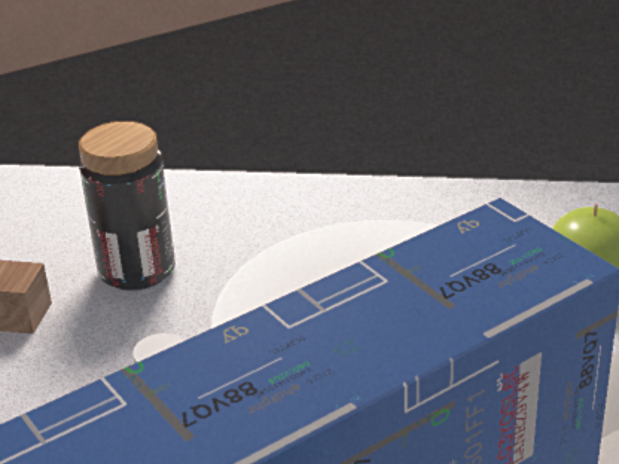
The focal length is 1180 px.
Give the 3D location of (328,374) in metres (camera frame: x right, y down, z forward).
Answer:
(0.005, 0.038, 0.320)

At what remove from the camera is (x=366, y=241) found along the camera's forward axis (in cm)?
91.9

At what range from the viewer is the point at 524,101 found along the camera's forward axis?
291.2 centimetres

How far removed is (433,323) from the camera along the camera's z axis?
13.24 inches

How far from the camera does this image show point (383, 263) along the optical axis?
0.362 meters

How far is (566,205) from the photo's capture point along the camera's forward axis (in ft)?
3.206

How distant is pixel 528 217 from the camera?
379mm

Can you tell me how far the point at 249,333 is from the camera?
336 mm

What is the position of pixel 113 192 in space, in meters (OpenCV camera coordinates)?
(-0.140, -0.028, 0.848)

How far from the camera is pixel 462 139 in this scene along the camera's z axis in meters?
2.770

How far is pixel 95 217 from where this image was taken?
868mm
